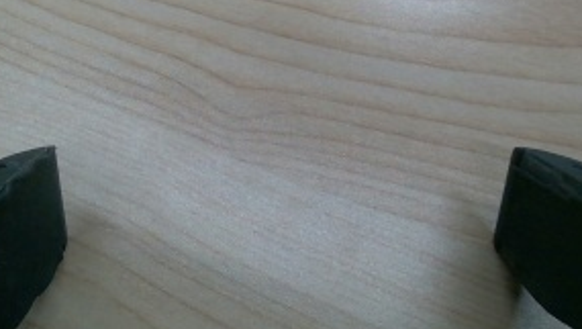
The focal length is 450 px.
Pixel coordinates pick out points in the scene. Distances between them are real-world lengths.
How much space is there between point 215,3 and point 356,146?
0.057m

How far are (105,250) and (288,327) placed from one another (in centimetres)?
4.2

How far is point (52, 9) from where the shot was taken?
0.116 meters

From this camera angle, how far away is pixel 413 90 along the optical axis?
0.381 ft

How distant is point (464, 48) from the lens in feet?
0.404

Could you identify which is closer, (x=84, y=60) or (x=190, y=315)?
(x=190, y=315)

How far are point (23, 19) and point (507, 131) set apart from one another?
131 millimetres

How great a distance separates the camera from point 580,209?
0.235 feet

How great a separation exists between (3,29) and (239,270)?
9.2 cm

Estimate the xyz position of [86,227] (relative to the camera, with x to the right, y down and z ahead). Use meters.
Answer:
(-0.045, 0.014, 0.094)

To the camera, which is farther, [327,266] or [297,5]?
[297,5]

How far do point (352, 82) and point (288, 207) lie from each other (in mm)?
38

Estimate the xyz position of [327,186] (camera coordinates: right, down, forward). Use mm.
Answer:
(8, 5, 103)

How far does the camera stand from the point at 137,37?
4.52 inches

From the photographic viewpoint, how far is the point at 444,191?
4.17 inches

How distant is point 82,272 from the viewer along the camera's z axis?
9.0cm

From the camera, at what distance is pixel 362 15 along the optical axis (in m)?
0.125

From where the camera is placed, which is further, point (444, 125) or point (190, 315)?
point (444, 125)

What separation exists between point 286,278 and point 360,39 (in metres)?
0.066

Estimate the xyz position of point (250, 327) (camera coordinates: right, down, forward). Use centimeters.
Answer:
(-0.8, 3.2, 9.0)

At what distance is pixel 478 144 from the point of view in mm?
112
